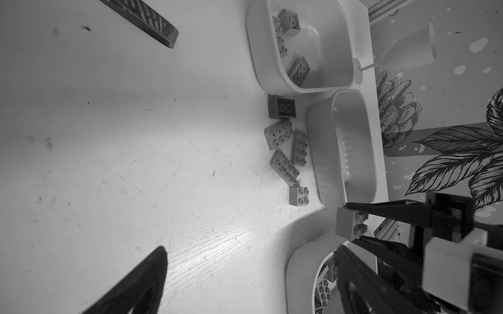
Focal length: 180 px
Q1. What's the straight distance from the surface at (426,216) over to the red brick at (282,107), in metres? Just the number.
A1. 0.223

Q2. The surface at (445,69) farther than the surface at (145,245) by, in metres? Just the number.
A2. 0.350

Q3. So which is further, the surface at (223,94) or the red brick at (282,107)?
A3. red brick at (282,107)

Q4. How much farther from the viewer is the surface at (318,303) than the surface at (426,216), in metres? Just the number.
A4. 0.162

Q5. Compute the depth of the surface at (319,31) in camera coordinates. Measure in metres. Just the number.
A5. 0.403

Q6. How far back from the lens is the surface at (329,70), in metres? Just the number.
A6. 0.416

